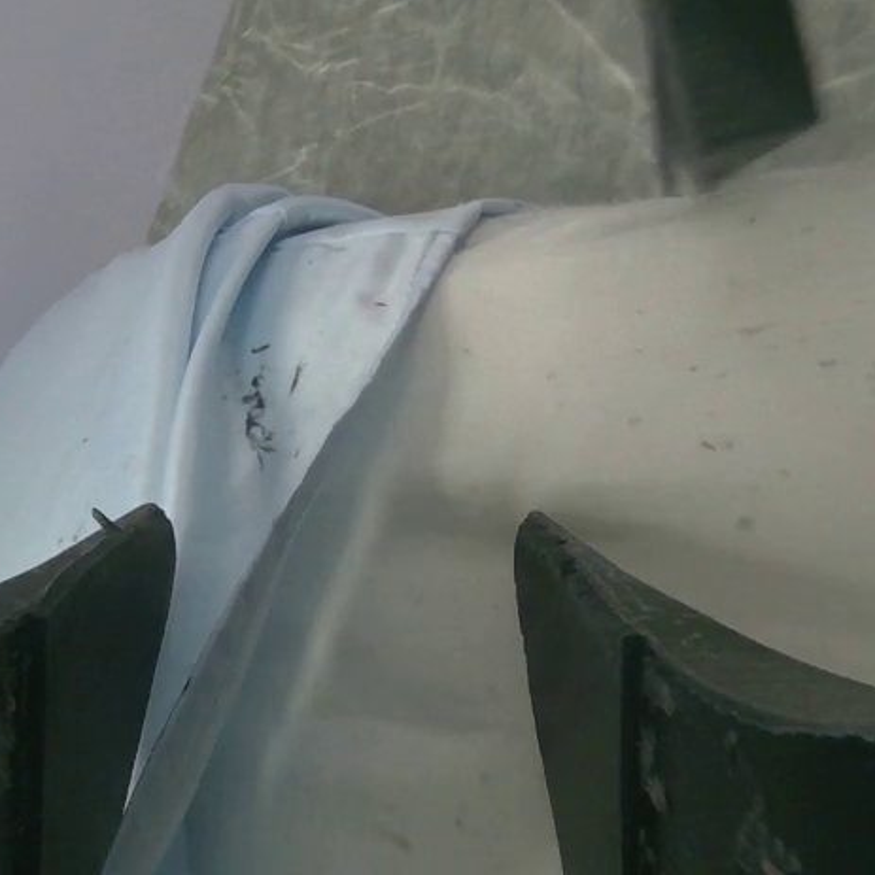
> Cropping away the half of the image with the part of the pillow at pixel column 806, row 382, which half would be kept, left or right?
left
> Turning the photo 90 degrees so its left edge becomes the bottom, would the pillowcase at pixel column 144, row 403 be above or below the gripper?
below
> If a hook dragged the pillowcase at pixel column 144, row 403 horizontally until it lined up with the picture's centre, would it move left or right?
right
